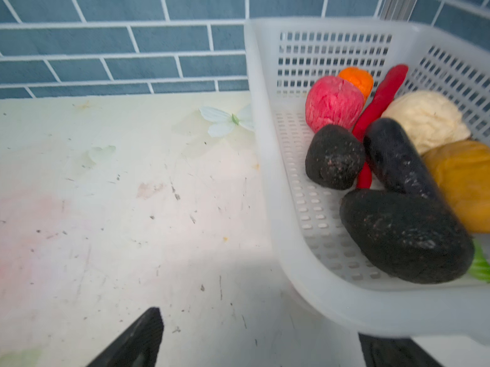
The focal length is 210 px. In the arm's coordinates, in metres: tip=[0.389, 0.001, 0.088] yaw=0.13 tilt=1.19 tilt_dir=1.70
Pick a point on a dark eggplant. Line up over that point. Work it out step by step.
Dark eggplant: at (335, 159)
Where the gripper would land: (254, 346)
Offset right in the picture ~ 0.081 m
Offset up in the picture ~ 0.138 m
Picture right, in the arm's axes = (cos(yaw), sin(yaw)) = (cos(0.13), sin(0.13)) = (0.992, 0.130)
Picture up, in the arm's axes = (-sin(yaw), cos(yaw)) = (-0.130, 0.992)
Move = offset right * picture right + offset up * picture up = 0.081 * (0.992, 0.130) + 0.138 * (-0.130, 0.992) = (0.062, 0.147) m
Target = tip + move = (0.389, 0.001) + (0.062, 0.147) = (0.451, 0.148) m
Distance to move = sqrt(0.062**2 + 0.147**2) = 0.160 m
Already lined up (within 0.02 m)? 0.160 >= 0.02, so no
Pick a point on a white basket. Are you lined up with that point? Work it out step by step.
White basket: at (298, 50)
Where the gripper would land: (254, 346)
Offset right in the picture ~ 0.066 m
Offset up in the picture ~ 0.328 m
Picture right, in the arm's axes = (cos(yaw), sin(yaw)) = (cos(0.13), sin(0.13)) = (0.992, 0.130)
Picture up, in the arm's axes = (-sin(yaw), cos(yaw)) = (-0.130, 0.992)
Move = offset right * picture right + offset up * picture up = 0.066 * (0.992, 0.130) + 0.328 * (-0.130, 0.992) = (0.023, 0.334) m
Target = tip + move = (0.389, 0.001) + (0.023, 0.334) = (0.412, 0.335) m
Distance to move = sqrt(0.023**2 + 0.334**2) = 0.335 m
Lined up (within 0.02 m)? 0.335 >= 0.02, so no
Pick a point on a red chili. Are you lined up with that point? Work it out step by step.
Red chili: at (389, 86)
Where the gripper would land: (254, 346)
Offset right in the picture ~ 0.198 m
Offset up in the picture ~ 0.288 m
Picture right, in the arm's axes = (cos(yaw), sin(yaw)) = (cos(0.13), sin(0.13)) = (0.992, 0.130)
Picture up, in the arm's axes = (-sin(yaw), cos(yaw)) = (-0.130, 0.992)
Move = offset right * picture right + offset up * picture up = 0.198 * (0.992, 0.130) + 0.288 * (-0.130, 0.992) = (0.159, 0.311) m
Target = tip + move = (0.389, 0.001) + (0.159, 0.311) = (0.548, 0.312) m
Distance to move = sqrt(0.159**2 + 0.311**2) = 0.349 m
Lined up (within 0.02 m)? 0.349 >= 0.02, so no
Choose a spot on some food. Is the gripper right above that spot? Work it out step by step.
Food: at (476, 175)
Where the gripper would land: (254, 346)
Offset right in the picture ~ 0.193 m
Offset up in the picture ~ 0.107 m
Picture right, in the arm's axes = (cos(yaw), sin(yaw)) = (cos(0.13), sin(0.13)) = (0.992, 0.130)
Picture up, in the arm's axes = (-sin(yaw), cos(yaw)) = (-0.130, 0.992)
Move = offset right * picture right + offset up * picture up = 0.193 * (0.992, 0.130) + 0.107 * (-0.130, 0.992) = (0.178, 0.131) m
Target = tip + move = (0.389, 0.001) + (0.178, 0.131) = (0.567, 0.132) m
Distance to move = sqrt(0.178**2 + 0.131**2) = 0.221 m
Lined up (within 0.02 m)? 0.221 >= 0.02, so no
